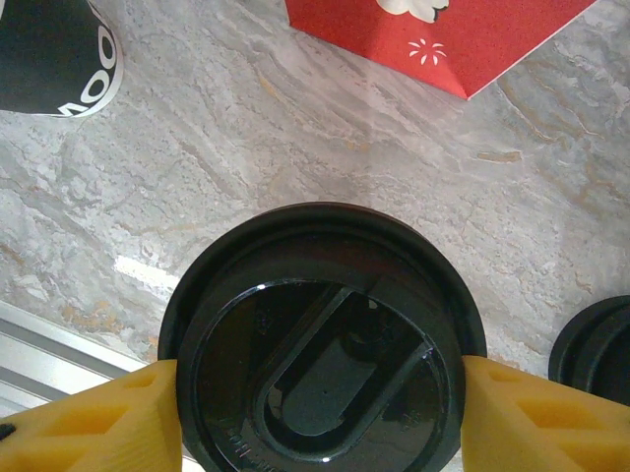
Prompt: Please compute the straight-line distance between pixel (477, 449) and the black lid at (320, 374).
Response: I get 37 millimeters.

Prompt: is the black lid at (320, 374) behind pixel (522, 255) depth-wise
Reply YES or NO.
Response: NO

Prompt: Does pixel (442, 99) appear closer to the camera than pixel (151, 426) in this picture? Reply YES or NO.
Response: NO

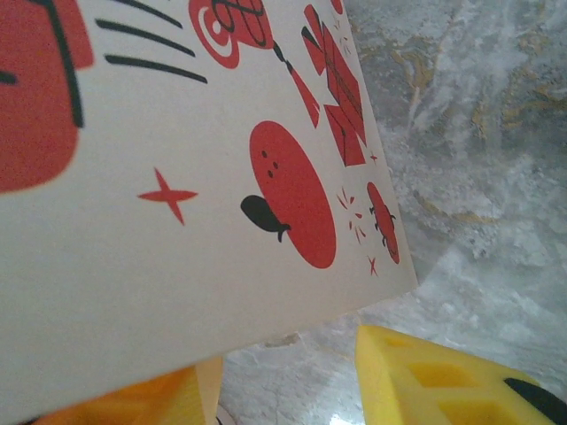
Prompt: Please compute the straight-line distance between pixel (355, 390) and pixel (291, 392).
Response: I get 39 millimeters.

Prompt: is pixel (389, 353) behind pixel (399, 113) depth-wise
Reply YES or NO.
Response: NO

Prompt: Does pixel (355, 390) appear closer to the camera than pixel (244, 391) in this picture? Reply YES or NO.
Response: YES

